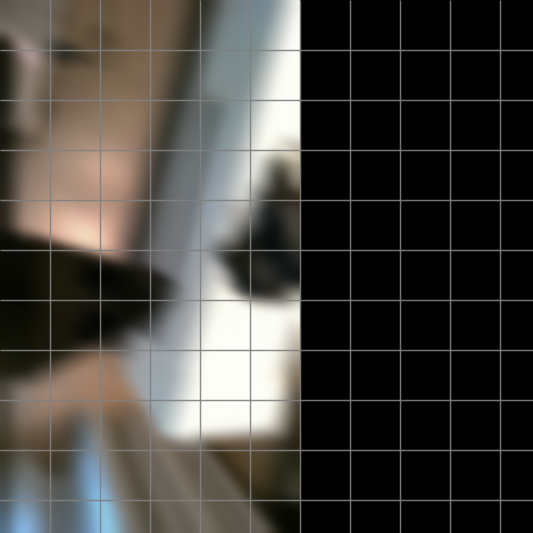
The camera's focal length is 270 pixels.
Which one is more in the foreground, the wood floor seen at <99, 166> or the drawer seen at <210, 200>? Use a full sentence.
Comparing the wood floor seen at <99, 166> and the drawer seen at <210, 200>, the smaller distance from the camera belongs to the drawer.
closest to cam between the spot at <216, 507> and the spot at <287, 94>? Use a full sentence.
Of the spot at <216, 507> and the spot at <287, 94>, the lower depth value goes to the spot at <287, 94>.
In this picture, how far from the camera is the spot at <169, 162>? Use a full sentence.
The spot at <169, 162> sits 878 mm from the camera.
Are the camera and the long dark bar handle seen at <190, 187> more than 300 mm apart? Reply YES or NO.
YES
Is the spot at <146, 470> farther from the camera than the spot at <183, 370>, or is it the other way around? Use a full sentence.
Looking at the spot at <146, 470> and the spot at <183, 370>, the one further back is the spot at <146, 470>.
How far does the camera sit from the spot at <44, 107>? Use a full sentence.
The camera's distance to the spot at <44, 107> comes out to 715 mm.
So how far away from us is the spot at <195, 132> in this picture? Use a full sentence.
Seen from the camera, the spot at <195, 132> lies at a depth of 675 mm.
